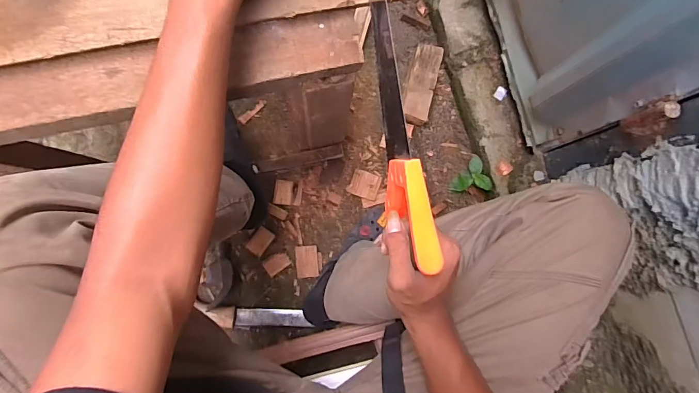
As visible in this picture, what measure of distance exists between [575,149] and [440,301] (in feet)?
1.397

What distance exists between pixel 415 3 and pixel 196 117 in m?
0.724

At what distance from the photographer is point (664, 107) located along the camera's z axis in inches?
18.04

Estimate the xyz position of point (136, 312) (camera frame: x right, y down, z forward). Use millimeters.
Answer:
(-131, 72, 250)

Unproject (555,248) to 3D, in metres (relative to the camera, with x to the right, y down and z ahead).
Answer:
(0.219, 0.056, 0.433)

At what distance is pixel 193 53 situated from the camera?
0.981ft

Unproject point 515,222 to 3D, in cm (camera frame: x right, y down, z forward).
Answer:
(19.2, 3.0, 47.1)

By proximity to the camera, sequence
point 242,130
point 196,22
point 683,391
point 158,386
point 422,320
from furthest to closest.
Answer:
point 242,130 → point 683,391 → point 422,320 → point 196,22 → point 158,386

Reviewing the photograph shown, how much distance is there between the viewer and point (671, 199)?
1.634 ft

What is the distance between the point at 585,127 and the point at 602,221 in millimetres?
244

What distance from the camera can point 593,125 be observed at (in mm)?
600

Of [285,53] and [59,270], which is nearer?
[59,270]

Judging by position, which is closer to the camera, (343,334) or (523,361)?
(523,361)

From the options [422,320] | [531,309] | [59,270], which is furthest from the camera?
[531,309]

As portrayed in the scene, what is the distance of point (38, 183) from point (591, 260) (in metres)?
0.513

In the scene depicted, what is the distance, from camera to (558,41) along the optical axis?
622 millimetres

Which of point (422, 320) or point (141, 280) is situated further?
point (422, 320)

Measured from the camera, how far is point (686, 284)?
1.716ft

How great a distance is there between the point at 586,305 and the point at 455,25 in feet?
1.958

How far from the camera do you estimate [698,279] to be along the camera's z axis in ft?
1.653

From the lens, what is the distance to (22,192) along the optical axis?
0.954ft

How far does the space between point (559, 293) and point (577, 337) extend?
0.183 ft

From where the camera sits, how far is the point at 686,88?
444 mm
